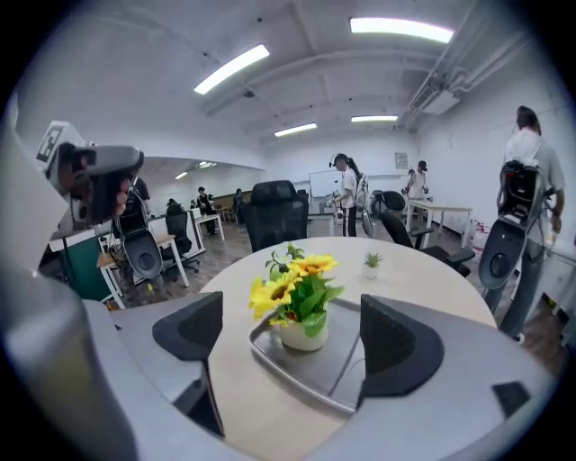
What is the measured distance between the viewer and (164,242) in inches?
52.79

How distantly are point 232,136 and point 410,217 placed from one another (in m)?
5.611

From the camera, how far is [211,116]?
2.770m

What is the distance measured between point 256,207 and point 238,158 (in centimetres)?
400.4

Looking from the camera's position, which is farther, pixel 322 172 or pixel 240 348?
pixel 322 172

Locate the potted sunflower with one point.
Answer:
(301,307)

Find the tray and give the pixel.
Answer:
[347,369]

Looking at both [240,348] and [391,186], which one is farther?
[391,186]

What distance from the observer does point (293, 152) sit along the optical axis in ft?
16.580

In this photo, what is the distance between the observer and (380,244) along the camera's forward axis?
684mm

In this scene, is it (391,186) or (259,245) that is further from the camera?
(391,186)

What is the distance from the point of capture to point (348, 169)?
172.4 cm

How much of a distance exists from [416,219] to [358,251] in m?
3.663

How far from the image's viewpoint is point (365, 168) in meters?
4.334

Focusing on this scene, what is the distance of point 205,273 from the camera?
2.088m

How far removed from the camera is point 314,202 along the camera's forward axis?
537.0cm

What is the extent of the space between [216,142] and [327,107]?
3.366m

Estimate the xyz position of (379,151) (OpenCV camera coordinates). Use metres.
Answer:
(3.218, -2.776, 3.968)

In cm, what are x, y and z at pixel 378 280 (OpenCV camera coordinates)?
(31.0, 18.0, 40.9)
